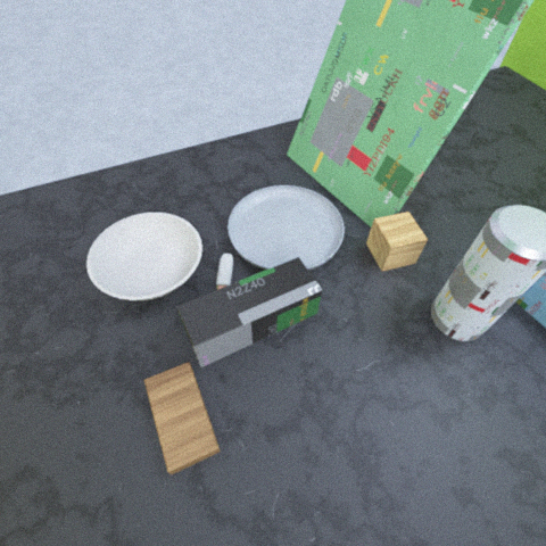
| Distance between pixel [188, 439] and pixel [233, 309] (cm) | 11 |
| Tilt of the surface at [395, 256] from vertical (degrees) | 0 |
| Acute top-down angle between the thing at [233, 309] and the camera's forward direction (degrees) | 62 |
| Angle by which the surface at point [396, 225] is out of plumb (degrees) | 90 |
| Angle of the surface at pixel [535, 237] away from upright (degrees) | 90 |
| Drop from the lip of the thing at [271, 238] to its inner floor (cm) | 1 |
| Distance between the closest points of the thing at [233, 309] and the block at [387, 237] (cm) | 9 |
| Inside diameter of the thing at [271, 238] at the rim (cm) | 13 |
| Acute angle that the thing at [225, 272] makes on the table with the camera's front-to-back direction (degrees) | 2 |
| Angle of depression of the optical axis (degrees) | 54 |
